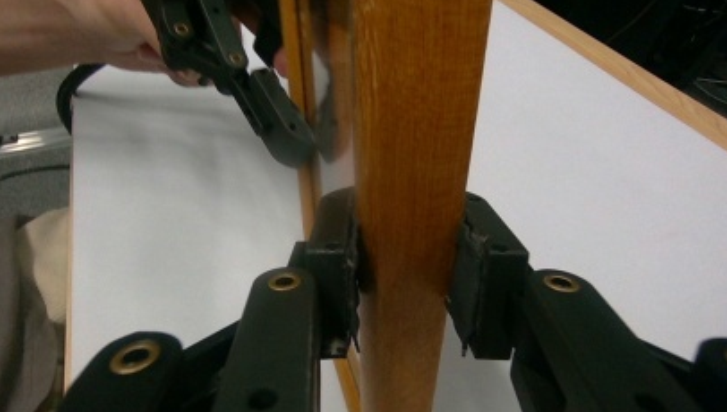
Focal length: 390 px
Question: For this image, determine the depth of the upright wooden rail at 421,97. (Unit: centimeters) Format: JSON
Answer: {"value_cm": 6.7}

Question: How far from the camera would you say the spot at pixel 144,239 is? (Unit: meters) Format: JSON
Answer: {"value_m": 0.244}

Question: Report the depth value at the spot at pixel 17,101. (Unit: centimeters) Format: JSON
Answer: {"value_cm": 120.5}

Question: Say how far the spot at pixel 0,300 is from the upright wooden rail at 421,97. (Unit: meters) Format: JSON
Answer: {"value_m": 0.318}

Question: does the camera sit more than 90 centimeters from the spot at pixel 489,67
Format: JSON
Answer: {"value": false}

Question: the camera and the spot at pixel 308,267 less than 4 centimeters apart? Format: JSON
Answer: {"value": false}

